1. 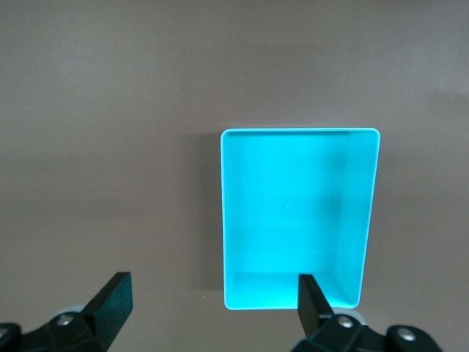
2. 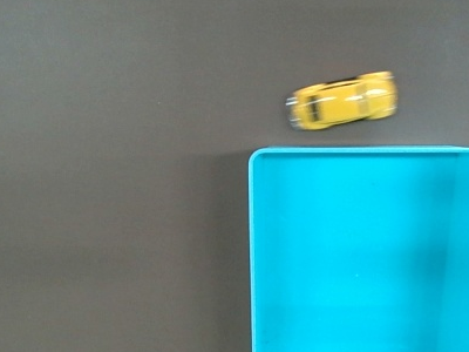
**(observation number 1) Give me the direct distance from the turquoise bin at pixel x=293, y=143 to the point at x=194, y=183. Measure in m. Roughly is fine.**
It's about 0.20 metres.

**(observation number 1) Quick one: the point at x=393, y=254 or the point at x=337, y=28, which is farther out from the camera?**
My answer is the point at x=393, y=254.

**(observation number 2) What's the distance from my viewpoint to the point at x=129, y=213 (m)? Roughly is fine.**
I'd say 0.54 metres.

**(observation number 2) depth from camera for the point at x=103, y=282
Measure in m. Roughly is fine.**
Depth: 0.55 metres.

